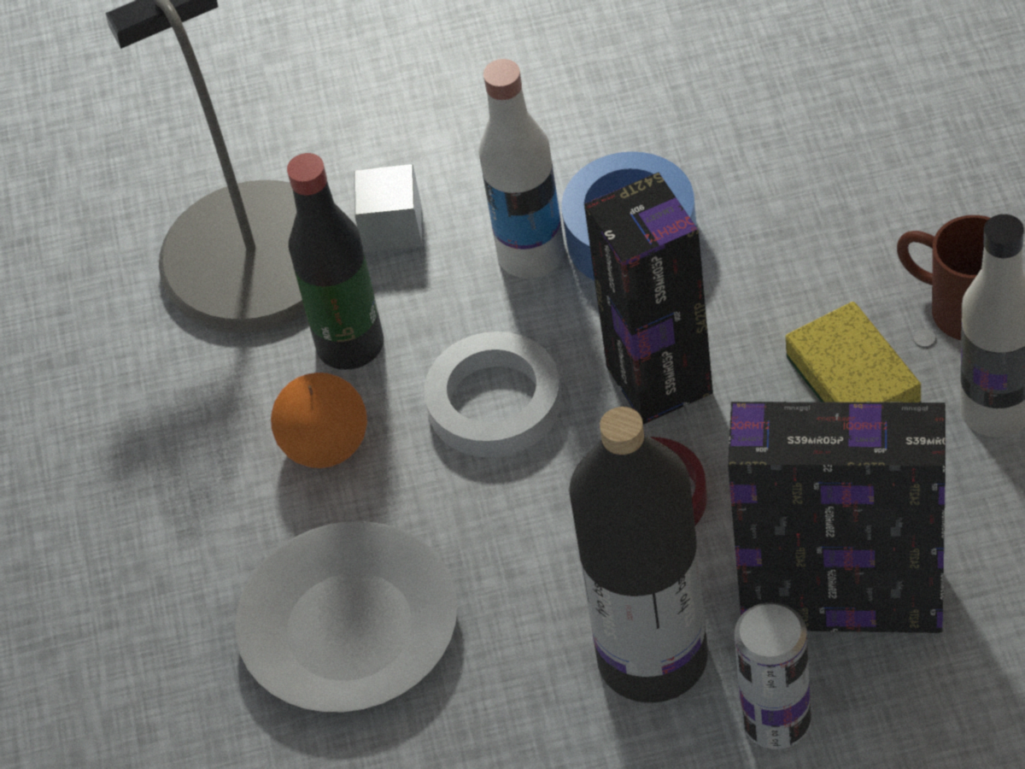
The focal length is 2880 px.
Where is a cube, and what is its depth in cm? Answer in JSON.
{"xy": [388, 208], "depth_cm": 250.9}
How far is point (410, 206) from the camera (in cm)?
250.8
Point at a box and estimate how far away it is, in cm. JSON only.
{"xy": [840, 512], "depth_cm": 213.1}
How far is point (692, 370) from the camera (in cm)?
237.9
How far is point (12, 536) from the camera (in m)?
2.409
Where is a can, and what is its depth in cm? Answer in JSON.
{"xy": [773, 675], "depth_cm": 211.7}
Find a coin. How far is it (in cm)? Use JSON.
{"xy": [924, 337], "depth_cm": 242.5}
